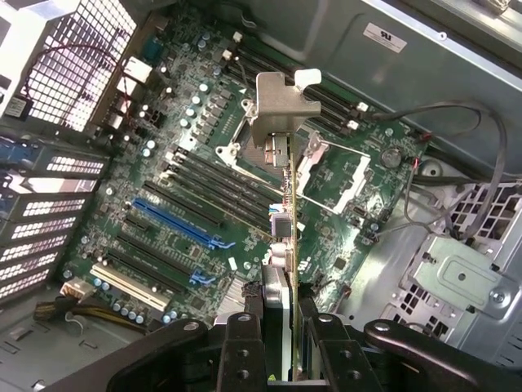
If I'm looking through this camera, how far away is the green motherboard located at [196, 155]? [centimeters] Number only.
33.4
If I'm looking through this camera, how far away is the spot at [432, 359]? [centimeters] Number only.
8.7
If I'm looking through this camera, how far away is the spot at [85, 197]? [centimeters] Number only.
32.3
If I'm looking through this camera, how far away is the spot at [473, 257]? [centimeters] Number only.
26.2
If I'm looking through this camera, how far away is the spot at [361, 276]? [centimeters] Number only.
35.8
If I'm looking through this camera, how far away is the spot at [372, 152]? [centimeters] Number only.
33.7
